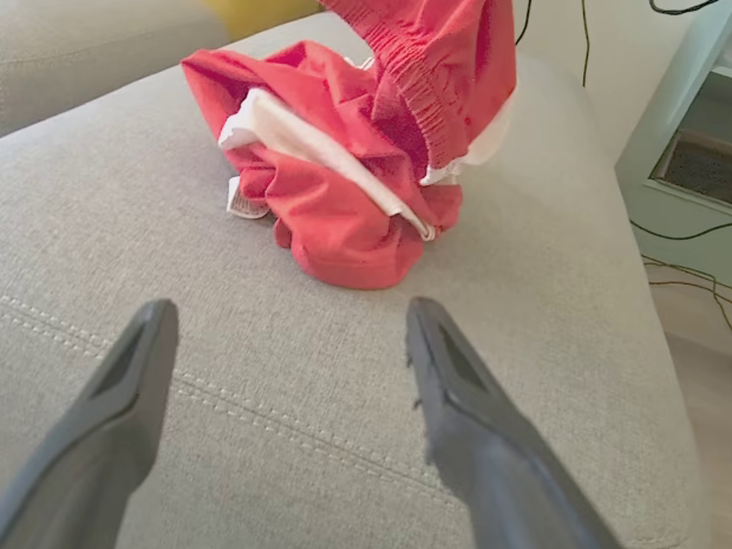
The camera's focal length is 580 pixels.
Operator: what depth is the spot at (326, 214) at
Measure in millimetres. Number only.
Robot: 324
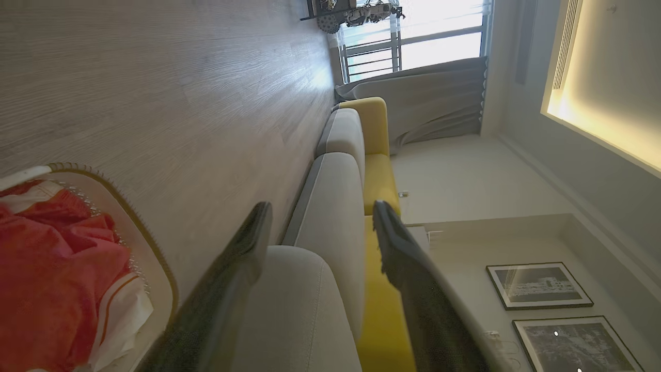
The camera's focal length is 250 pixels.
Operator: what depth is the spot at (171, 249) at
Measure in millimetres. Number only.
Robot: 587
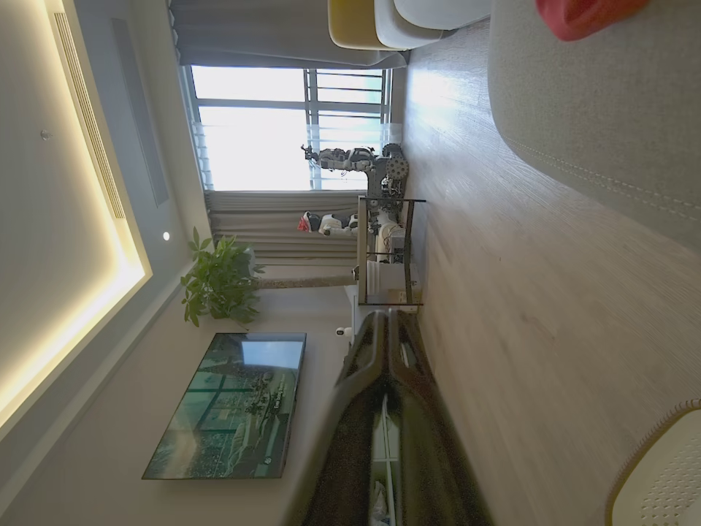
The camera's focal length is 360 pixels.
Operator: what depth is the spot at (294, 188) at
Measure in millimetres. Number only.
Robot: 3941
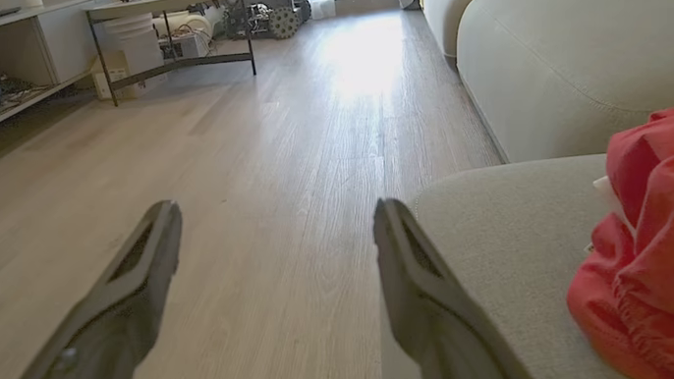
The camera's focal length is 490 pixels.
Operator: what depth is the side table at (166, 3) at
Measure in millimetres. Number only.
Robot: 2039
